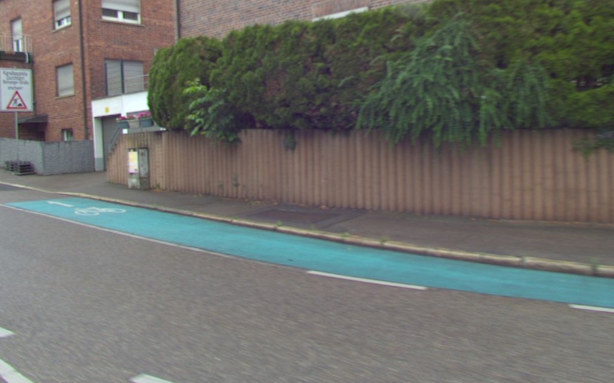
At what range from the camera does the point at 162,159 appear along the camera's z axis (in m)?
15.3

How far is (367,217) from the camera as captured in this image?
10.8 metres

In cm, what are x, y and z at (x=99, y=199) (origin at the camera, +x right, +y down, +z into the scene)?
(-558, 18, 1517)

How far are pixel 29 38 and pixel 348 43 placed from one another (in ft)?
70.7

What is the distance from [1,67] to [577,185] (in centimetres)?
2467

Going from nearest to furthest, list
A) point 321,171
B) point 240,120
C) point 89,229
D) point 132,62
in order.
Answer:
1. point 89,229
2. point 321,171
3. point 240,120
4. point 132,62

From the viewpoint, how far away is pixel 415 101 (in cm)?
966

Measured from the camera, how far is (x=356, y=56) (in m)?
10.1

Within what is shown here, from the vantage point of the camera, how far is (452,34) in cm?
933

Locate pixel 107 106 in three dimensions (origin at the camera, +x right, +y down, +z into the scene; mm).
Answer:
(-7637, -3194, 21283)

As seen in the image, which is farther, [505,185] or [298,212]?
[298,212]

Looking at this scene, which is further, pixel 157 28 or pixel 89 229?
pixel 157 28

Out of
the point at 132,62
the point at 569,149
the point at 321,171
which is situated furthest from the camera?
the point at 132,62

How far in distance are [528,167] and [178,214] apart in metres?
7.13

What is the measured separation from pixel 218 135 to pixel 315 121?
9.81 ft

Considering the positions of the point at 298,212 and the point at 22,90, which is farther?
the point at 22,90

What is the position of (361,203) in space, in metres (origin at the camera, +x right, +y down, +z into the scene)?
(1.10, 0.22, 11.14)

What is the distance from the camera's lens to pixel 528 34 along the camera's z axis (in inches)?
354

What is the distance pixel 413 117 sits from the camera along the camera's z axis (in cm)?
979

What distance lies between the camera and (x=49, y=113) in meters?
25.0

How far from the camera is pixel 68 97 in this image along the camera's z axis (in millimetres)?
23921

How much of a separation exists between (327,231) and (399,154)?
7.51ft

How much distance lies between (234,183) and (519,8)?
727cm
